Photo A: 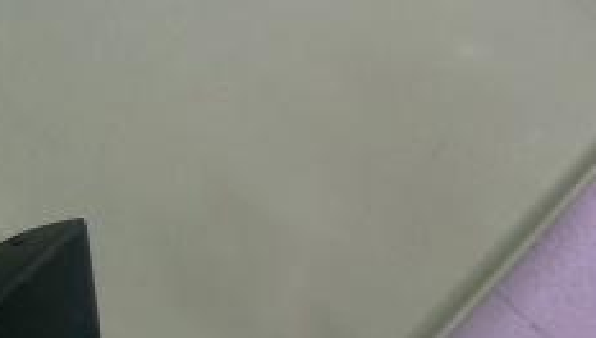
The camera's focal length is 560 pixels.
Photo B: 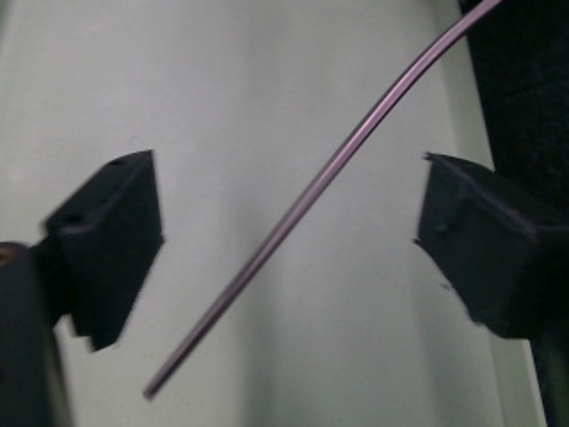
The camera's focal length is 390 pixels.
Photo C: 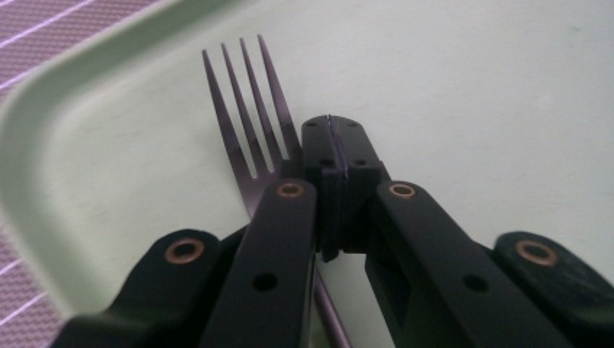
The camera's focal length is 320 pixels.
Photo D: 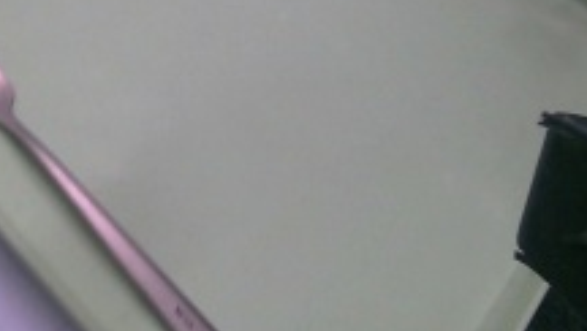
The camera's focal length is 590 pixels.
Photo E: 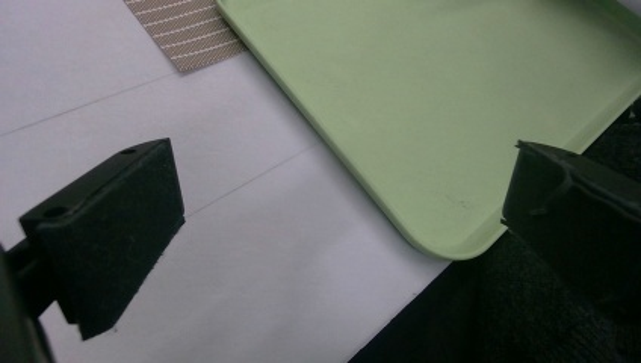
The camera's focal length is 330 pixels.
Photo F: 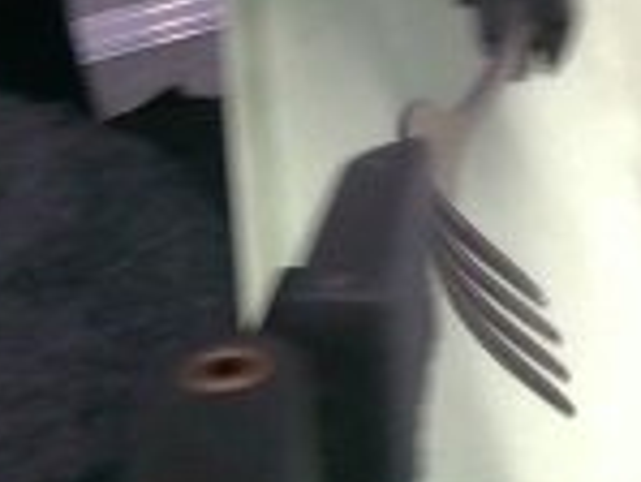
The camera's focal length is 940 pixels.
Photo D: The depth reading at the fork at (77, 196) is 19.4 cm.
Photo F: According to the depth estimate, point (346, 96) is 29.1 cm from the camera.
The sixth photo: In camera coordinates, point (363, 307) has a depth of 7.5 cm.
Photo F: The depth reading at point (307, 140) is 28.5 cm.
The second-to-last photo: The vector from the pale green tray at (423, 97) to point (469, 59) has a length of 6.9 cm.
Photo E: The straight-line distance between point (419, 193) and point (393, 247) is 4.0 cm.
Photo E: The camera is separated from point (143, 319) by 14.8 cm.
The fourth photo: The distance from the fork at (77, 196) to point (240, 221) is 6.0 cm.
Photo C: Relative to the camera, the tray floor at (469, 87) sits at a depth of 12.2 cm.
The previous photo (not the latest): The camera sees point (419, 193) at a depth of 20.6 cm.
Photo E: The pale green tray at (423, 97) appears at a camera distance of 24.4 cm.
